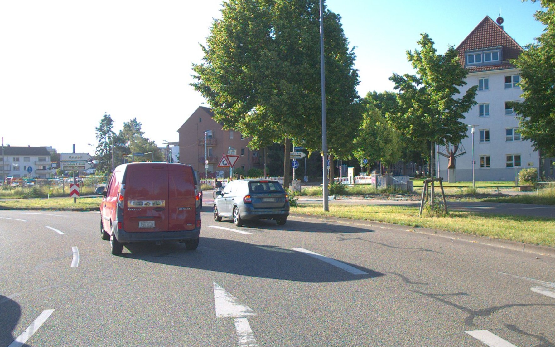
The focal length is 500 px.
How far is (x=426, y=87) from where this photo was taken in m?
17.1

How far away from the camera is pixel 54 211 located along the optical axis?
23349 mm

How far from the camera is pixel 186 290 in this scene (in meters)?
6.82

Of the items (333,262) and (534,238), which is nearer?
(333,262)

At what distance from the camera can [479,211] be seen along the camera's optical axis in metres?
17.0

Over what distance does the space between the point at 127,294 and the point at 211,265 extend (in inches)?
85.9

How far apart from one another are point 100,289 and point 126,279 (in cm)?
53

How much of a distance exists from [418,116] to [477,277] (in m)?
11.2

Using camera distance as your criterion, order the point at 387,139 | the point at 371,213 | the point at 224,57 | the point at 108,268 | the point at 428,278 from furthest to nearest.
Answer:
the point at 387,139
the point at 224,57
the point at 371,213
the point at 108,268
the point at 428,278

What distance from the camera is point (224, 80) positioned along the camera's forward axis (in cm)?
2314

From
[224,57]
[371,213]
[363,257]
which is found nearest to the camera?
[363,257]

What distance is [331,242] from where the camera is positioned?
37.2 ft

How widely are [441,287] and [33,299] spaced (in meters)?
5.33

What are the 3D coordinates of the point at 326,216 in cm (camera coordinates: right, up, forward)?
(180, -150, 1835)

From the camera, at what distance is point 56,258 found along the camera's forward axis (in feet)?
32.1

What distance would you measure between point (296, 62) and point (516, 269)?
52.7ft

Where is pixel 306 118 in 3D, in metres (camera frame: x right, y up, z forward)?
(1.29, 2.35, 22.64)

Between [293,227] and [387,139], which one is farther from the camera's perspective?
[387,139]

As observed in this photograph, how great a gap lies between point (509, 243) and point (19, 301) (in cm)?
928

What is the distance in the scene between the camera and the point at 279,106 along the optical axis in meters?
21.5

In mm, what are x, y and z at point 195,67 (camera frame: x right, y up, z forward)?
(-4186, 5111, 25693)

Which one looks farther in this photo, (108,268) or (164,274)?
(108,268)

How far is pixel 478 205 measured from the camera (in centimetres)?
2018
